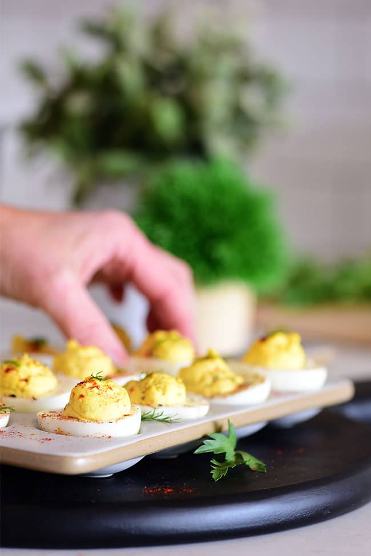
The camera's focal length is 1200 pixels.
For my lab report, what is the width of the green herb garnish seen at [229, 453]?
3.2 cm.

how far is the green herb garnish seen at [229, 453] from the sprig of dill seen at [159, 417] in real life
4.4 cm.

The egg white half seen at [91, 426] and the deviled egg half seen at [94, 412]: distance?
1.0 cm.

